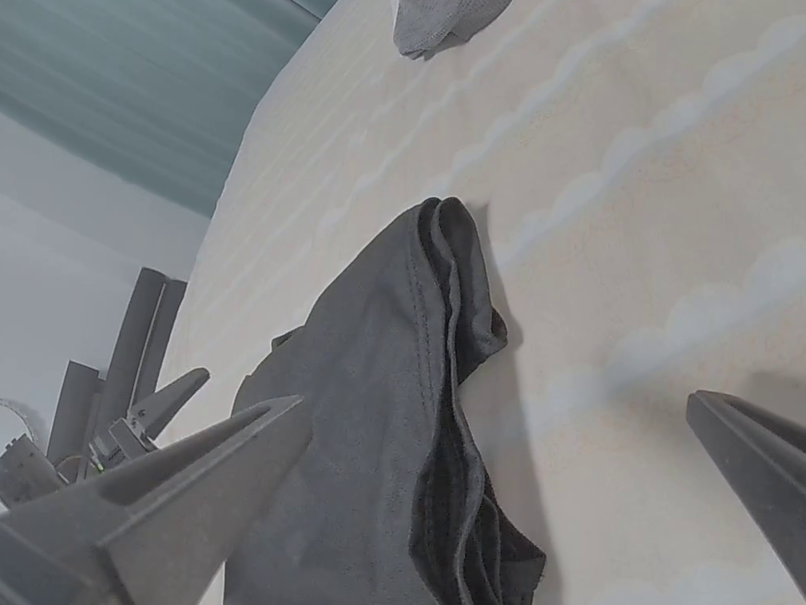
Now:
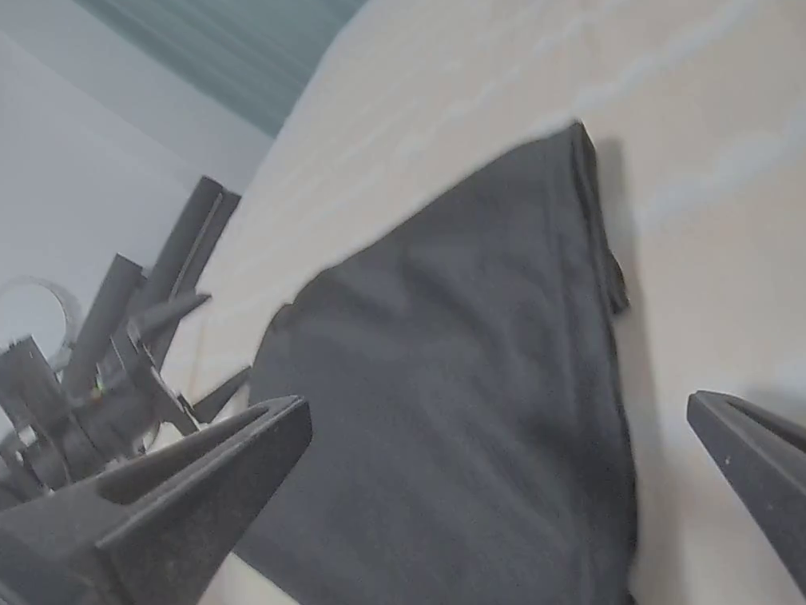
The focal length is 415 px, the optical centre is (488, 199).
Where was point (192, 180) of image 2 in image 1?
[134, 273]
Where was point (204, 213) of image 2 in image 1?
[150, 306]
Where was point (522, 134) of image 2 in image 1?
[416, 198]
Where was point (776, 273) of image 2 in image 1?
[602, 284]
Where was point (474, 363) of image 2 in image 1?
[395, 395]
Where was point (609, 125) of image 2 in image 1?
[479, 182]
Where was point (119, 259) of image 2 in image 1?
[73, 366]
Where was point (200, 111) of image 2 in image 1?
[131, 202]
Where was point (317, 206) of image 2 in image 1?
[259, 284]
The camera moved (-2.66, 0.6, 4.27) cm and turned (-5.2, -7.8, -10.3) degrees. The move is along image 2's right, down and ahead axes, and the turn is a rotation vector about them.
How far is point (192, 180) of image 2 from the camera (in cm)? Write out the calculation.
Same point in image 1: (134, 273)
Lens distortion: too large to triangulate
Depth by eye ≈ 218.6 cm
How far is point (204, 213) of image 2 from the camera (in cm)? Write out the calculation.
Same point in image 1: (150, 306)
Lens distortion: too large to triangulate
Depth by eye ≈ 212.6 cm
